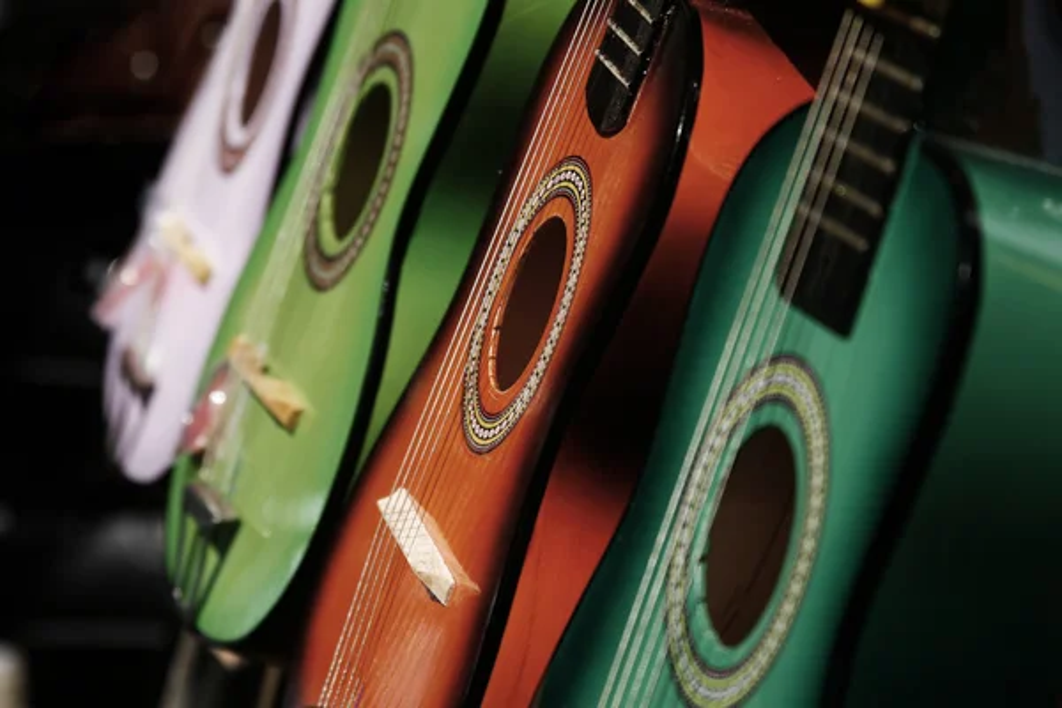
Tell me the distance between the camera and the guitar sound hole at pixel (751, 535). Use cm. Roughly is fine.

47

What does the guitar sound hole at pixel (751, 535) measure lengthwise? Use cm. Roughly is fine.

5

